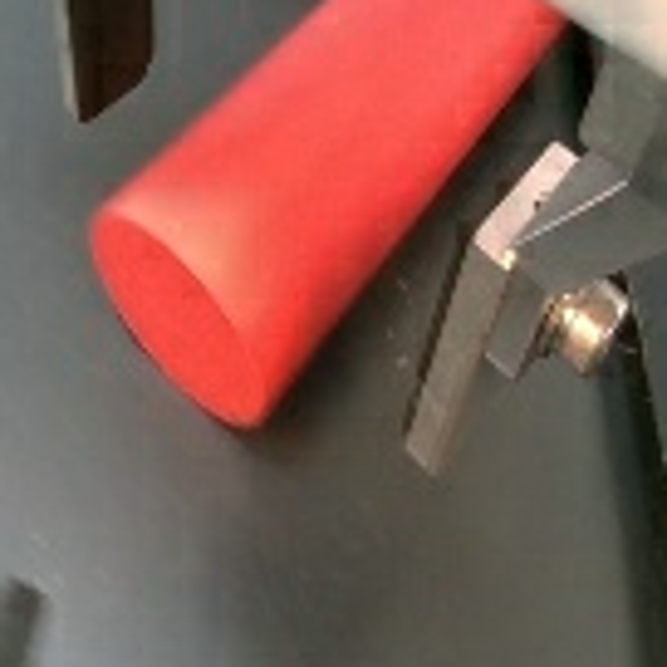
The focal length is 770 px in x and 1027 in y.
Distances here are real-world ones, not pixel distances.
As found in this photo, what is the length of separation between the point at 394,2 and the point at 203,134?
0.060 m

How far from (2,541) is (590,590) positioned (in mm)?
125

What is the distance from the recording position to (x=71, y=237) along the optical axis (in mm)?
201

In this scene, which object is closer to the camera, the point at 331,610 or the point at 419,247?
the point at 331,610

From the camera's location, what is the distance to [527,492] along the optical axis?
0.180 meters

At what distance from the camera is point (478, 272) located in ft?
0.372

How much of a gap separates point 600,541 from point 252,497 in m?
0.076

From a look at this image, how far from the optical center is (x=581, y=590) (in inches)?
6.67

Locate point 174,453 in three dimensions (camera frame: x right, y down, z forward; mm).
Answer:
(-37, 21, 173)

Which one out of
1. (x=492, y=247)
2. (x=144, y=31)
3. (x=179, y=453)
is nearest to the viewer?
(x=492, y=247)

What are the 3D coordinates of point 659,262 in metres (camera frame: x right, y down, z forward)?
(0.078, -0.013, 0.201)

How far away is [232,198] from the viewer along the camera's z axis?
0.531ft

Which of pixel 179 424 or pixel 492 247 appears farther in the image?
pixel 179 424

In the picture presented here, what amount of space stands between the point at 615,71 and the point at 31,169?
165 mm

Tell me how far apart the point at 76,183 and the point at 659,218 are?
15.9 cm

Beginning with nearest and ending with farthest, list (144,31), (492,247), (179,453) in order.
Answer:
(492,247), (144,31), (179,453)

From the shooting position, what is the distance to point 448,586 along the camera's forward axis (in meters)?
0.165

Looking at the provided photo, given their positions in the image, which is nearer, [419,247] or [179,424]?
[179,424]

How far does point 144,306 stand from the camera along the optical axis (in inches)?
6.83

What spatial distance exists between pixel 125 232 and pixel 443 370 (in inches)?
2.99

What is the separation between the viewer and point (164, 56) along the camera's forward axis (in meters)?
0.243

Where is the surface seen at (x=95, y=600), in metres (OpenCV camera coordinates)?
(-0.049, 0.042, 0.153)

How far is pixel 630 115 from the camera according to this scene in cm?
9.8
